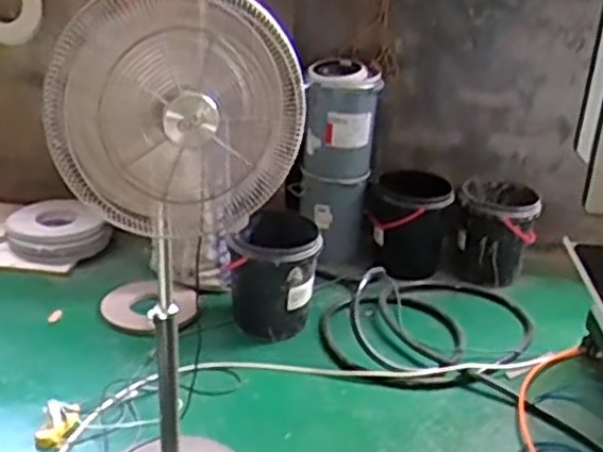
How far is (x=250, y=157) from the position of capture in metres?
1.622

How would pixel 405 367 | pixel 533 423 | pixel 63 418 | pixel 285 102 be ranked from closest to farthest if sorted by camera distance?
pixel 285 102
pixel 63 418
pixel 533 423
pixel 405 367

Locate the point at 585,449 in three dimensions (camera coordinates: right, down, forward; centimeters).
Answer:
(100.0, 78.6, 260.5)

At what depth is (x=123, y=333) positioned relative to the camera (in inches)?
113.54

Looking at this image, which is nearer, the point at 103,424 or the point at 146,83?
the point at 146,83

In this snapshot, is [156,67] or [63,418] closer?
[156,67]

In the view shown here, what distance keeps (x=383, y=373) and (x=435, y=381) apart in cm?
19.7

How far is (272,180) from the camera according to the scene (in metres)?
1.628

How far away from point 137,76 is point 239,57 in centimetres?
22.5

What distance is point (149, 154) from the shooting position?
152.8cm

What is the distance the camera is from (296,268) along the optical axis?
2.887 m

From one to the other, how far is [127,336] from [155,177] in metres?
1.434

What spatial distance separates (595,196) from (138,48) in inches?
33.34

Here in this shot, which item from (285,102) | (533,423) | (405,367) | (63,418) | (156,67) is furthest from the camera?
(405,367)

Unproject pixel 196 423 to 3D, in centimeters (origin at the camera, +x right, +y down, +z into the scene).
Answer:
(-33.4, 62.7, 240.9)

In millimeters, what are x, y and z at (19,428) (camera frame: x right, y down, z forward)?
(-886, 636, 2417)

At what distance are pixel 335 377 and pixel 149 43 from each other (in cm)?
174.0

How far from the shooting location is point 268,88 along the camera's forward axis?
1.582 meters

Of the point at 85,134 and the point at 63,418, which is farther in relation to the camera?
the point at 63,418

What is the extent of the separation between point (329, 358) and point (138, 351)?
2.354 ft

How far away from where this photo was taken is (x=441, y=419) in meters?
2.595

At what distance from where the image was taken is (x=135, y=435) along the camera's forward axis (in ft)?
7.869

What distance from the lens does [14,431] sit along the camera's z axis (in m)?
2.402
